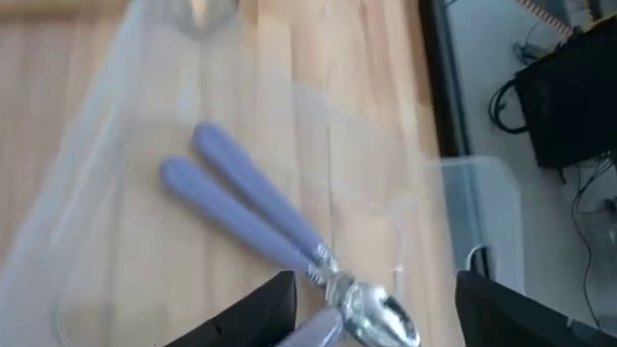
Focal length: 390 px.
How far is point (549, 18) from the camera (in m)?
2.715
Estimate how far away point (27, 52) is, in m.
0.163
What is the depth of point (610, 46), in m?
1.754
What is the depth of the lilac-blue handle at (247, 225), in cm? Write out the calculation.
True span: about 8.6 cm
Edge pixels: (162, 162), (306, 268)
Span in pixels = sqrt((306 - 162)^2 + (268 - 162)^2) = 179 px
Distance from the camera = focal length * true span / span in pixels = 390 * 8.6 / 179 = 18.7 cm
